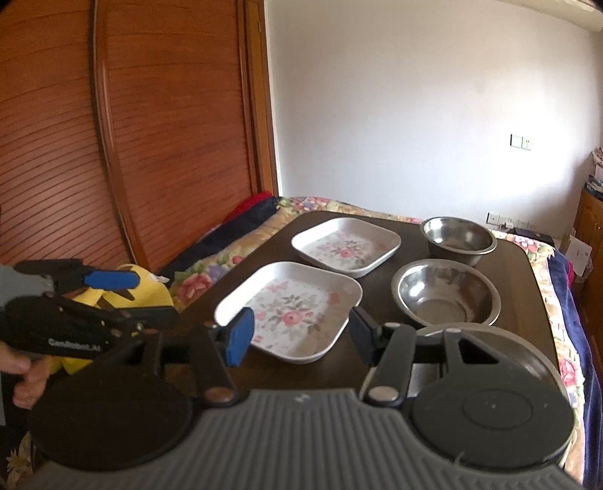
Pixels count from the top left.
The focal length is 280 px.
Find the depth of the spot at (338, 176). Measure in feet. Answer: Approx. 6.6 feet.
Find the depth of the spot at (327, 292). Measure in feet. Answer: Approx. 1.1 feet.
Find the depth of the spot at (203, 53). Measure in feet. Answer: Approx. 2.6 feet.
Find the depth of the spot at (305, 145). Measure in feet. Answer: Approx. 6.6 feet.
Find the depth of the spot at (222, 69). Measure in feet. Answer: Approx. 2.9 feet.
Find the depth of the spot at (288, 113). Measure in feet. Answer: Approx. 6.4 feet.
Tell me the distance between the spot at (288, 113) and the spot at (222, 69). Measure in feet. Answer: Approx. 3.6 feet.
